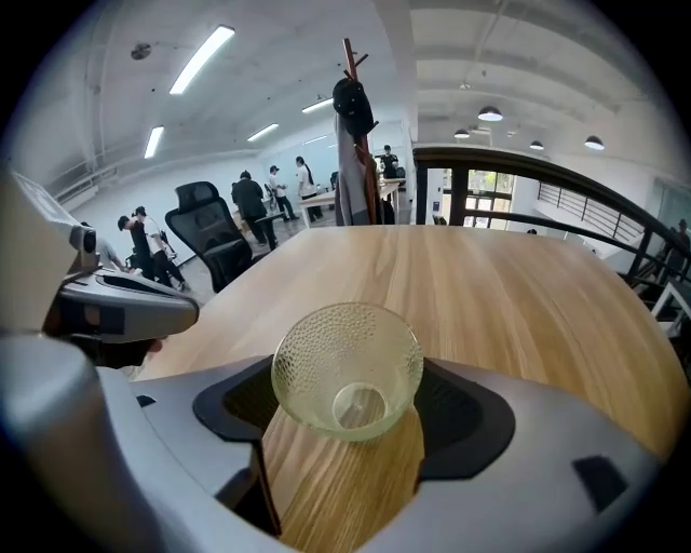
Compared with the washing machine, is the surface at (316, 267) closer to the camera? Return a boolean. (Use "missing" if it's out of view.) missing
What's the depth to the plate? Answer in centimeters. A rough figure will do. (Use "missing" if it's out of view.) missing
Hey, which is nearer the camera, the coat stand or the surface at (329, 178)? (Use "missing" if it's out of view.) The coat stand.
